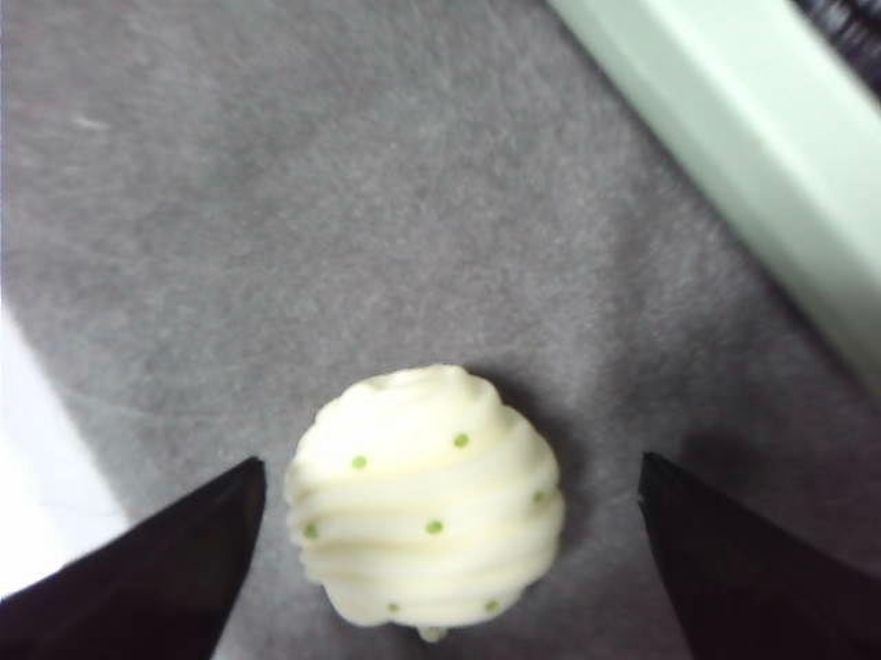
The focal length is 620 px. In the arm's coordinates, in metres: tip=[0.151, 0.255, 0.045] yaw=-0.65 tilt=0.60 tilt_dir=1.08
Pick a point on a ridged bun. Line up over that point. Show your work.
Ridged bun: pixel (426, 516)
Spot straight below the gripper: (456, 476)
Offset right in the image: about -0.005 m
Offset up in the image: about -0.007 m
Image right, in the arm's axes = (cos(yaw), sin(yaw)) = (cos(-0.65), sin(-0.65)) = (0.796, -0.605)
Image up, in the arm's axes = (-sin(yaw), cos(yaw)) = (0.605, 0.796)
Move = offset right * image right + offset up * image up = -0.005 * (0.796, -0.605) + (-0.007) * (0.605, 0.796) = (-0.008, -0.003) m
Goal = tip + move = (0.151, 0.255) + (-0.008, -0.003) = (0.143, 0.252) m
Length of the move = sqrt((-0.008)^2 + (-0.003)^2) = 0.009 m
Lined up to begin with (within 0.02 m)? 0.009 < 0.02, so yes
